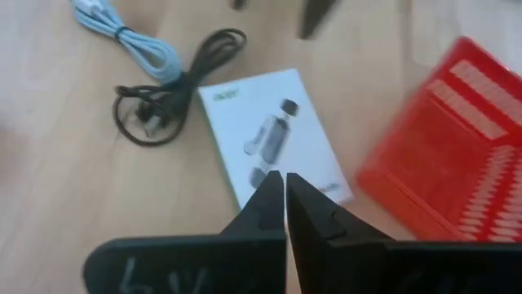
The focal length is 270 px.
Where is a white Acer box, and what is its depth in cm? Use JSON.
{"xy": [267, 129], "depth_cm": 19.9}
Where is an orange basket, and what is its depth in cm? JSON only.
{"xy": [439, 172], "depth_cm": 23.9}
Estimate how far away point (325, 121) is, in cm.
23.4
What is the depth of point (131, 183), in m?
0.187
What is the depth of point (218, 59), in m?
0.222
